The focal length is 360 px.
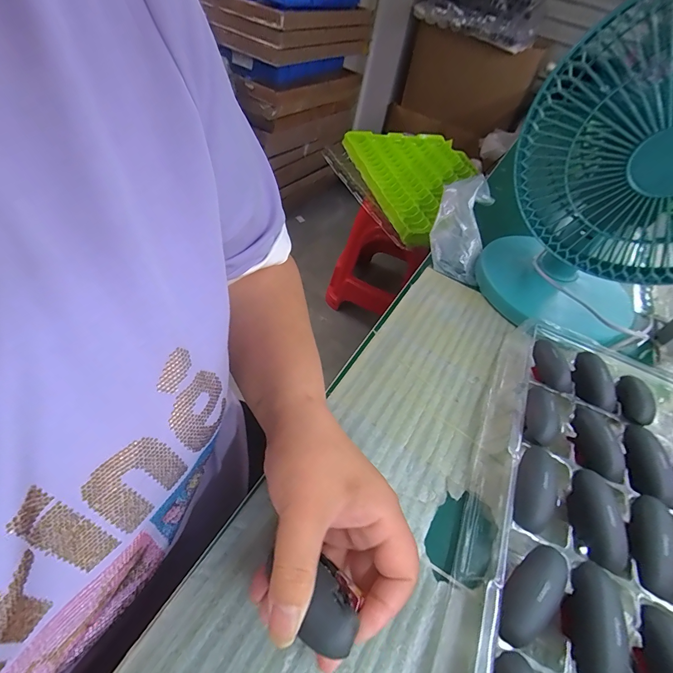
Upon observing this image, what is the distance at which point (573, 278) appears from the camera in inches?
18.85

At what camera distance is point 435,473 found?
0.990ft

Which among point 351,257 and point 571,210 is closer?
point 571,210

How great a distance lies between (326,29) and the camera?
4.550 feet

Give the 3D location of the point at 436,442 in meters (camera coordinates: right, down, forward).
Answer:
(0.090, 0.095, 0.320)

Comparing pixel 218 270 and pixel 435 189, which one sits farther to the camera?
pixel 435 189

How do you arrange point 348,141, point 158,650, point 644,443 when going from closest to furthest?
point 158,650 → point 644,443 → point 348,141

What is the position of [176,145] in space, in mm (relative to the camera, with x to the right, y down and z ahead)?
(-78, -93, 174)

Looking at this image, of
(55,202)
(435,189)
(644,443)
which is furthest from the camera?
(435,189)

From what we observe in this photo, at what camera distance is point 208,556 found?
0.243 m

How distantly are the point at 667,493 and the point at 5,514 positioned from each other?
41.9 centimetres

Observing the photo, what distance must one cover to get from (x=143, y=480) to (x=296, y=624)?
4.14 inches

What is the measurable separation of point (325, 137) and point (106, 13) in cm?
174.1

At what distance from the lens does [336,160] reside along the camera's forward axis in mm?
1168

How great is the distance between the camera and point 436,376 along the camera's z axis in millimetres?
369

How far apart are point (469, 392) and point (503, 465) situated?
2.89 inches

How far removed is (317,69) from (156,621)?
1.782 m

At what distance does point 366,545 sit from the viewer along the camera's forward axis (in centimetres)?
21.1

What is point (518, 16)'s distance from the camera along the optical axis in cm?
142.4

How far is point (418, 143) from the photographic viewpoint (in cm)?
128.4

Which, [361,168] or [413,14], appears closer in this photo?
[361,168]

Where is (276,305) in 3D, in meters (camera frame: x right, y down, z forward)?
(-0.050, -0.026, 0.299)

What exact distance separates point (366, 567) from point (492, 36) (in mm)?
2015
